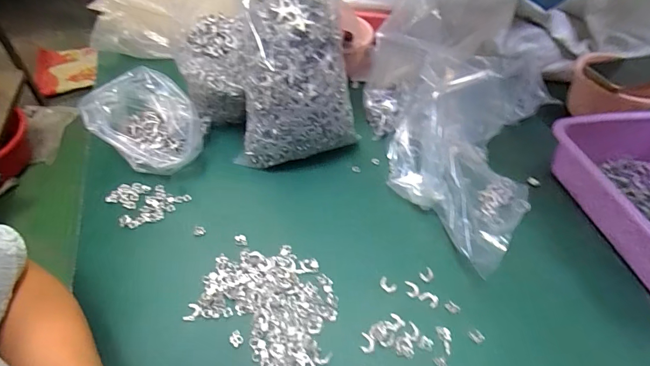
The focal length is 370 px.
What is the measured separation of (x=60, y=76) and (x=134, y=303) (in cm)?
186.3

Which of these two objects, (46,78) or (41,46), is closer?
(46,78)

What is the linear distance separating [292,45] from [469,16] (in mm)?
417

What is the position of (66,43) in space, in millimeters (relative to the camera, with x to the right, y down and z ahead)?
(-1425, -762, 1924)

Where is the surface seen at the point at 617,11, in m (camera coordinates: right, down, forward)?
(0.513, -0.304, 0.681)

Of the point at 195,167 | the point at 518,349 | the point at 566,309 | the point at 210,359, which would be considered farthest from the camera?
the point at 195,167

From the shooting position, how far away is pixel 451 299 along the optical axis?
1.440ft

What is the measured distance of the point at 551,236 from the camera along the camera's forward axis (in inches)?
20.43

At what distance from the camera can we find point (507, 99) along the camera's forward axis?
0.634m

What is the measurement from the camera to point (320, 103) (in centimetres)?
47.1

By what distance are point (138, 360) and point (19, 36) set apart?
2.397 metres

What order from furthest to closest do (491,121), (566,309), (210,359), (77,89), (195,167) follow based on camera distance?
1. (77,89)
2. (491,121)
3. (195,167)
4. (566,309)
5. (210,359)

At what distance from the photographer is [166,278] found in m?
0.417

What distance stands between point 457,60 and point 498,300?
33.4 cm

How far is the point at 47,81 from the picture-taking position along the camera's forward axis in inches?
67.93

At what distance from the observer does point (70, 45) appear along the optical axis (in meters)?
1.941

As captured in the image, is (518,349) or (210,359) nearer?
(210,359)

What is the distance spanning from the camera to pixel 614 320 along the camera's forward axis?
1.488ft

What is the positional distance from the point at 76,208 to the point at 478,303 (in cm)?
51.2

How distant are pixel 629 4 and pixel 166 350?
2.933 feet

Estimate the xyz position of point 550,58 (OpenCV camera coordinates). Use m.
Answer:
(0.424, -0.238, 0.726)

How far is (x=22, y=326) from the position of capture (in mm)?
284
